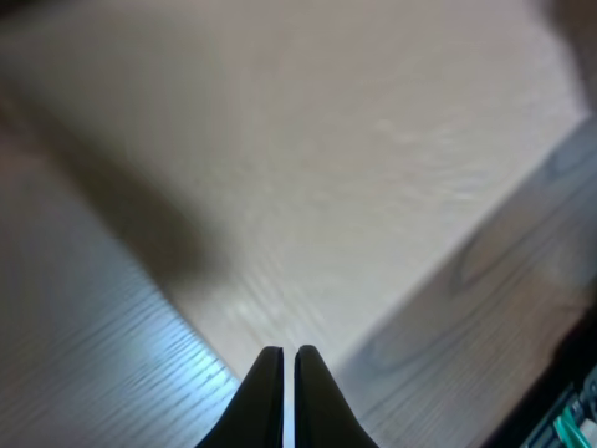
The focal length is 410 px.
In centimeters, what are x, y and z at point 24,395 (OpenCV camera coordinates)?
(-13.3, 8.3, 18.9)

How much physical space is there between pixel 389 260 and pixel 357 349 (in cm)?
6.5

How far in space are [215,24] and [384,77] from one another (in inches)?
4.42

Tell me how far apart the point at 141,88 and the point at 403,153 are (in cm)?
17.0

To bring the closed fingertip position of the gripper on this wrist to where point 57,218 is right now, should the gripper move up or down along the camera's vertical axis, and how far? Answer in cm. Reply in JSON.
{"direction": "up", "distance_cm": 3.7}

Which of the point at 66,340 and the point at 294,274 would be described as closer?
the point at 66,340

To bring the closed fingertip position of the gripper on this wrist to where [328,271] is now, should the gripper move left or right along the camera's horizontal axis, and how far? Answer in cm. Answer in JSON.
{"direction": "right", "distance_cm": 2.3}

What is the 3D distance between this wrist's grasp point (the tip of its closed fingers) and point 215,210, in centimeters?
13.9

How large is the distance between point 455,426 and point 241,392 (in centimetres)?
33.5

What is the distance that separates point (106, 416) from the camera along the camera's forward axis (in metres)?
0.208

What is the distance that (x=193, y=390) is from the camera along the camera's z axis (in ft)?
0.749

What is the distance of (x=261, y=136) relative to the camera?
0.228 metres

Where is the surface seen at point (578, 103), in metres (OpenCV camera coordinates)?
(0.246, -0.105, 0.358)

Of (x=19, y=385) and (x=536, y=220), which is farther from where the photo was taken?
(x=536, y=220)

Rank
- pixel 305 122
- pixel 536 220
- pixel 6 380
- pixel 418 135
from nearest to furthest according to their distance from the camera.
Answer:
pixel 6 380
pixel 305 122
pixel 418 135
pixel 536 220

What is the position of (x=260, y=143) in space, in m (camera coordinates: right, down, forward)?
(-0.022, -0.045, 0.228)

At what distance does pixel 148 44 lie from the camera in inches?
7.69

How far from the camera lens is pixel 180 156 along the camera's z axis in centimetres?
20.9

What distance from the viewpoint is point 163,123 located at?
0.667ft

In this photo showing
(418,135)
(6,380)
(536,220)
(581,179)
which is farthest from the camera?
(581,179)

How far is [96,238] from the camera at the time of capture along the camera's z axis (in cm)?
19.6

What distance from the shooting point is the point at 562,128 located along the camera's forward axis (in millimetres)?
353

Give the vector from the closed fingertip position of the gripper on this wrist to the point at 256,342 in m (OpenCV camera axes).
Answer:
(-0.022, 0.038, 0.148)

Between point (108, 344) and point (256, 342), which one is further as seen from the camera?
point (256, 342)

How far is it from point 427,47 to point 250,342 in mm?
225

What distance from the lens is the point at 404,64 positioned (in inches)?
10.53

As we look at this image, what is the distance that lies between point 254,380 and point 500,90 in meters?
0.316
